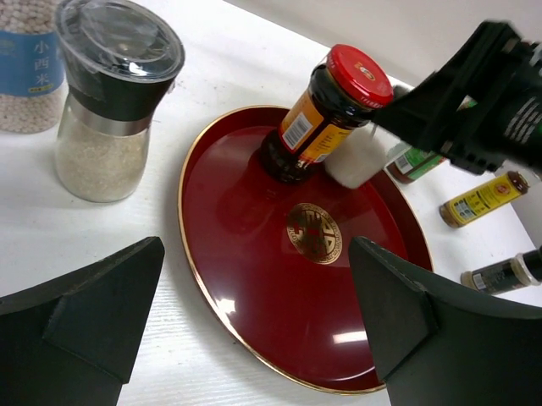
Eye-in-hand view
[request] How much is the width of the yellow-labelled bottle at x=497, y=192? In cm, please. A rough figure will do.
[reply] about 4 centimeters
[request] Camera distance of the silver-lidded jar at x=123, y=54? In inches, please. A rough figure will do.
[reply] about 6 inches
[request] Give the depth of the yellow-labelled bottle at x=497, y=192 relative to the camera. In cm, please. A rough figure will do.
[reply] about 44 centimeters
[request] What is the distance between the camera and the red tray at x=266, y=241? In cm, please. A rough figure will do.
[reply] about 31 centimeters
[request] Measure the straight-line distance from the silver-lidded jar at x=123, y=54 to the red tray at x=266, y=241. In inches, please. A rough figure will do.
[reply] about 8 inches
